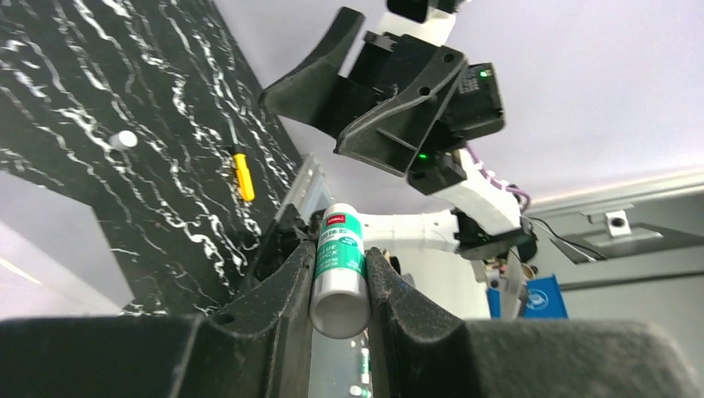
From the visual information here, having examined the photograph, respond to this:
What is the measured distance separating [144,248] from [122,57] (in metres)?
0.255

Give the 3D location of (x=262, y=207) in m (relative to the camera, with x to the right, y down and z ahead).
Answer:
(-0.157, 0.010, 0.680)

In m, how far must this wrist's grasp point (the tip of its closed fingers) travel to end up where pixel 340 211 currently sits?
0.016

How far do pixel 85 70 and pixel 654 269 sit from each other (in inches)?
128.71

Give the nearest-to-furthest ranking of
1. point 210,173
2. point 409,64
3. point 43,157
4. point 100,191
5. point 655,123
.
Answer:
point 409,64 → point 43,157 → point 100,191 → point 210,173 → point 655,123

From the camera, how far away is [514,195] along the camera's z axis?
55.6 cm

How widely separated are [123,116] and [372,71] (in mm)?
339

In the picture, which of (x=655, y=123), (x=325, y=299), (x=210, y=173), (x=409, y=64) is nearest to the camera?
(x=325, y=299)

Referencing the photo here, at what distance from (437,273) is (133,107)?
101.3 cm

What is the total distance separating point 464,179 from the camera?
42.8 centimetres

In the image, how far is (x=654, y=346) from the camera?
31 mm

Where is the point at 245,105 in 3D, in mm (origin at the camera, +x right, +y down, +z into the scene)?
(-196, -189, 701)

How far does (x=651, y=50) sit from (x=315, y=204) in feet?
2.332

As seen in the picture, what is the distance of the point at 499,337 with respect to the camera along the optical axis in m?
0.032

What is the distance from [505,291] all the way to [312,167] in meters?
0.620

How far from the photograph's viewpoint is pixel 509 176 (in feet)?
2.760

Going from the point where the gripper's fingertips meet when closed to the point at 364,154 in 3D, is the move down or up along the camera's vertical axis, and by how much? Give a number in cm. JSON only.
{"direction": "up", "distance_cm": 5.0}

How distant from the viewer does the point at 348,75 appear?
12.18 inches

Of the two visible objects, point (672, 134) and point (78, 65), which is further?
point (672, 134)

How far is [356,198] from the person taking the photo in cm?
97.3

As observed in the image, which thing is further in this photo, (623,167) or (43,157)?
(623,167)

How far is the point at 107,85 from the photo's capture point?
1.447ft

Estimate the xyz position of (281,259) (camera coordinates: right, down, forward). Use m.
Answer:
(-0.122, 0.107, 0.678)

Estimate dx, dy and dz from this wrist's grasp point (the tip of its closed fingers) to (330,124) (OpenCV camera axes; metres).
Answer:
(-0.010, -0.085, 0.160)

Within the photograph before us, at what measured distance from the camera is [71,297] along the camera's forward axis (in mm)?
355

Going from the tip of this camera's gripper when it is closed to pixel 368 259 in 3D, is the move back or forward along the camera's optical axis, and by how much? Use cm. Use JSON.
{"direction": "back", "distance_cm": 2.7}
